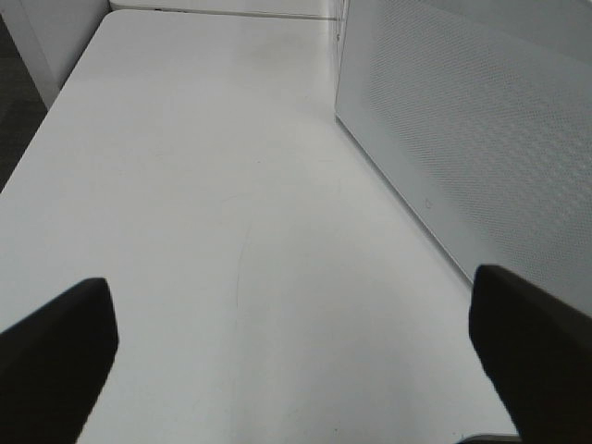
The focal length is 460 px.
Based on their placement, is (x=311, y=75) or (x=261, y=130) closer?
(x=261, y=130)

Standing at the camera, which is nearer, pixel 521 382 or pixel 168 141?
pixel 521 382

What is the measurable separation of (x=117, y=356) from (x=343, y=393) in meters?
0.175

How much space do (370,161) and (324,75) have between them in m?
0.168

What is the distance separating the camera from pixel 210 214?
45.1 centimetres

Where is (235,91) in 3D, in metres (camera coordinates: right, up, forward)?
(-0.075, 0.141, 0.584)

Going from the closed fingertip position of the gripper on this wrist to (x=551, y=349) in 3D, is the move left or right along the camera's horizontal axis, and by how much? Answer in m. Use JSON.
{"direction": "right", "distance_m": 0.050}

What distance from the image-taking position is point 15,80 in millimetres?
1666

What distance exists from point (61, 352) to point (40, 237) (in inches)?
14.94

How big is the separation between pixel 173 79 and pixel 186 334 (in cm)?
35.8

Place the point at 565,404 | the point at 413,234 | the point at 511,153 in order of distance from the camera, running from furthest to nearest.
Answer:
the point at 413,234, the point at 511,153, the point at 565,404

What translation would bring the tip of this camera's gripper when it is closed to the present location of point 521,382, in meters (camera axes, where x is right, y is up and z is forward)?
(0.050, -0.008, -0.020)

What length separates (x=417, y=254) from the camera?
0.427 metres

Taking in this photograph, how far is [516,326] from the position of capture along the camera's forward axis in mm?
101

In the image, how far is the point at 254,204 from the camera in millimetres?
461

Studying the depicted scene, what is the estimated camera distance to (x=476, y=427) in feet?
1.087

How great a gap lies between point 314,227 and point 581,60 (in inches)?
10.12

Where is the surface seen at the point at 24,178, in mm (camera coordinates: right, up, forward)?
(-278, 25, 475)

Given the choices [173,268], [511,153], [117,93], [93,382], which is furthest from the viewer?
[117,93]

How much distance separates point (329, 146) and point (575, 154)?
28.0cm

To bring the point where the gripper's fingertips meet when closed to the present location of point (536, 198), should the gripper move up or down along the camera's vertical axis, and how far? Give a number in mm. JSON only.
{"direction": "up", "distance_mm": 34}

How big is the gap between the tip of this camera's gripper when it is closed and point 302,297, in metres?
0.278

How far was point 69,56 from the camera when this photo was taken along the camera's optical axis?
60.9 centimetres

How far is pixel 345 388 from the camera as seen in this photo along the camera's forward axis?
34.5cm

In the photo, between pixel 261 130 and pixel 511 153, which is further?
pixel 261 130

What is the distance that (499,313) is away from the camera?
0.353 ft

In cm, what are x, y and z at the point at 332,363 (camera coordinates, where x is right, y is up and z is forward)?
(3.0, -12.6, 35.7)
